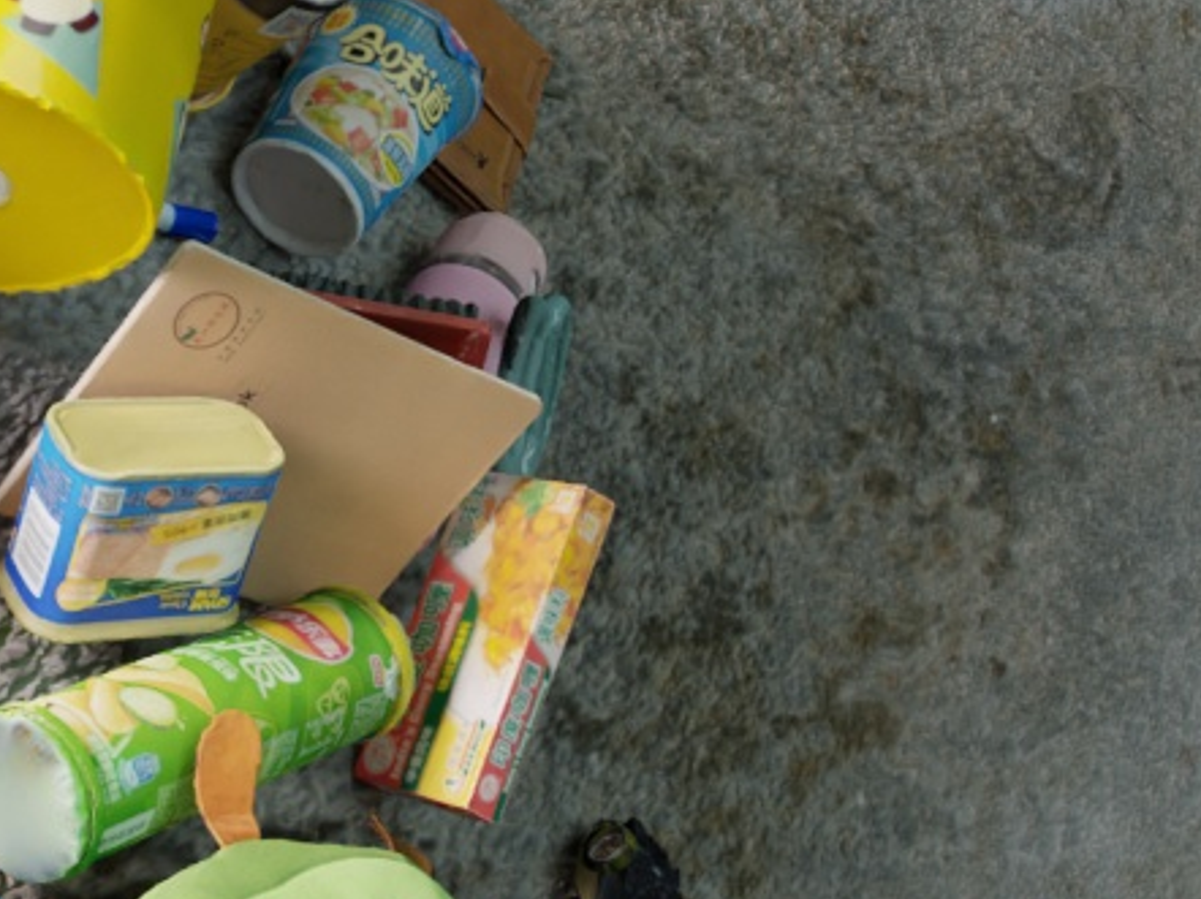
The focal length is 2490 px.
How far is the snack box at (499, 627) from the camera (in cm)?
113.5
